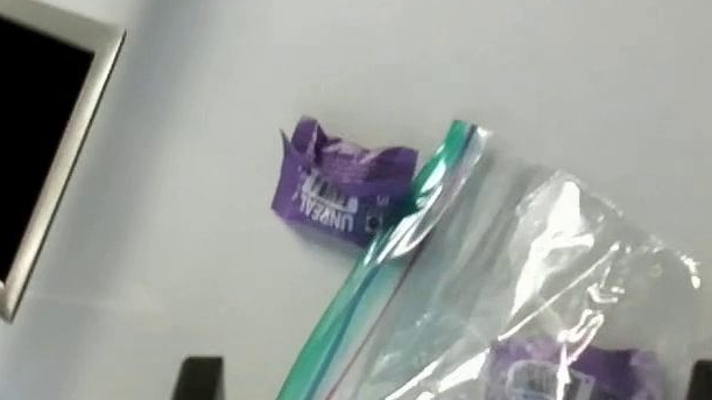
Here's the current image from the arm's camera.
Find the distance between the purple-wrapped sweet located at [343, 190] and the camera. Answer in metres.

0.369 m

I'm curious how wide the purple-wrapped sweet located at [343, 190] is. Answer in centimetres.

4.1 cm

